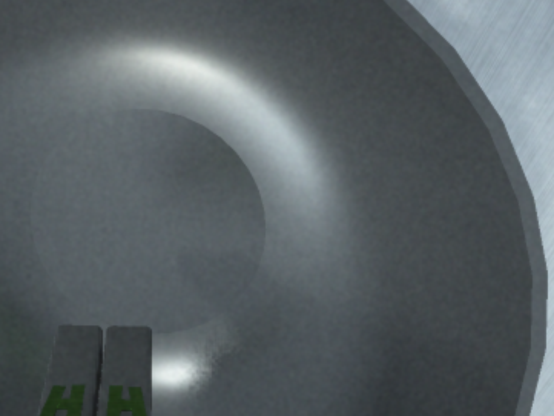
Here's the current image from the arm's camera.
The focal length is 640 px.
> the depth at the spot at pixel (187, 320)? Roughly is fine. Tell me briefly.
Relative to the camera, the spot at pixel (187, 320) sits at a depth of 9 inches.
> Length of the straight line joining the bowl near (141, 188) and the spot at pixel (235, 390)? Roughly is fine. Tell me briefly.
The distance separating the bowl near (141, 188) and the spot at pixel (235, 390) is roughly 3 inches.
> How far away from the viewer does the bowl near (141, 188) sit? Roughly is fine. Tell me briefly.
The bowl near (141, 188) is at a depth of 8 inches.
